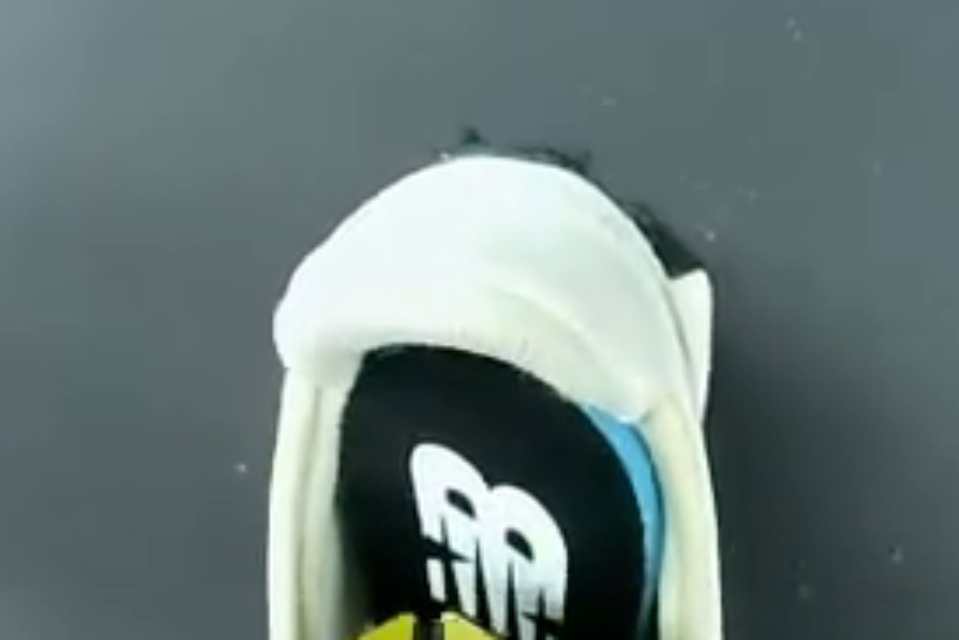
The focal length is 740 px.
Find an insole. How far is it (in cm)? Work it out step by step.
Pixel: (484, 494)
Edges: (341, 461), (648, 557)
Size in pixels = sqrt((648 - 341)**2 + (557 - 461)**2) = 322 px
Real size ~ 5.4 cm
Distance from the camera = focal length * real size / size in pixels = 740 * 5.4 / 322 = 12.4 cm
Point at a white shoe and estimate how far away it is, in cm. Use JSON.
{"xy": [554, 519], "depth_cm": 11.4}
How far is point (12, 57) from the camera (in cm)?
22.3
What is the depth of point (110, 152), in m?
0.216
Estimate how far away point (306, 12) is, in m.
0.200
